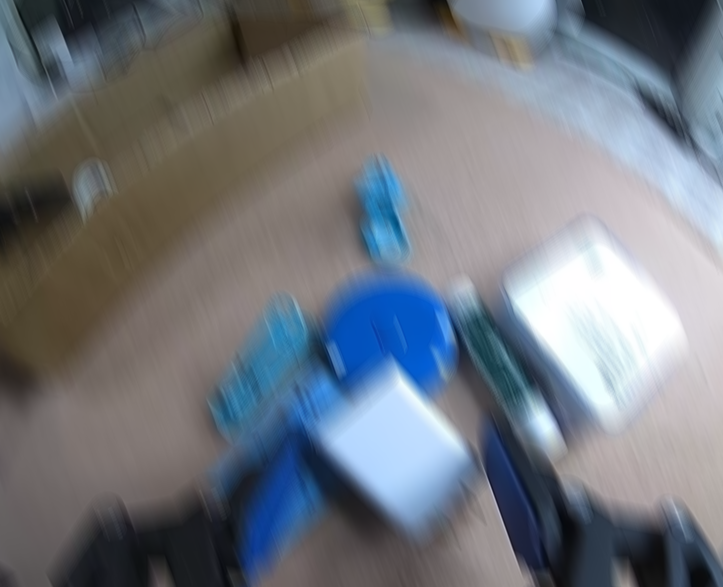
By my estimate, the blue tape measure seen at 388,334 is 5.4 inches from the camera.
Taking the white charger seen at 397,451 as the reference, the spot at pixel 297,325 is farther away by 1.0 inches.
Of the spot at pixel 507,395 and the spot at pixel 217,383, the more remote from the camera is the spot at pixel 217,383.
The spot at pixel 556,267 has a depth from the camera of 5.3 inches.
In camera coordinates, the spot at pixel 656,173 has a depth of 7.7 inches.
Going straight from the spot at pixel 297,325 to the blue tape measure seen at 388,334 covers 1.3 inches.
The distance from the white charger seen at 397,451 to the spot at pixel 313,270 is 3.7 inches.
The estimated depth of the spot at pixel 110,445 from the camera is 5.4 inches.
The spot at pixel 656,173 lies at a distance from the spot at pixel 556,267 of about 6.6 inches.
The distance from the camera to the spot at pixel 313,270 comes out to 6.7 inches.
